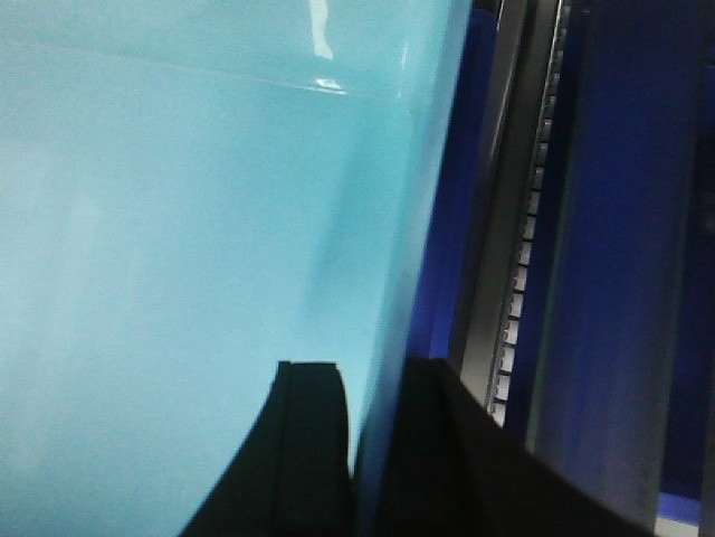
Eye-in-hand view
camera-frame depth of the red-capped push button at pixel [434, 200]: Not in the image
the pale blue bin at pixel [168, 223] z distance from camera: 208 mm
